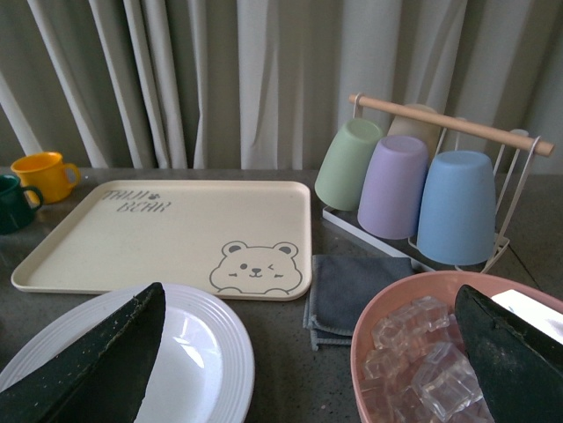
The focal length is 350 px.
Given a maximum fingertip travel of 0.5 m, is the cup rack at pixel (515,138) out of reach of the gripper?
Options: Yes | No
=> No
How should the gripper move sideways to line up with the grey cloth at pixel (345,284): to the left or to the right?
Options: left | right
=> right
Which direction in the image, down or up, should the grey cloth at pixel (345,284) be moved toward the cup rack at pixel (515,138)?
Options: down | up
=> up
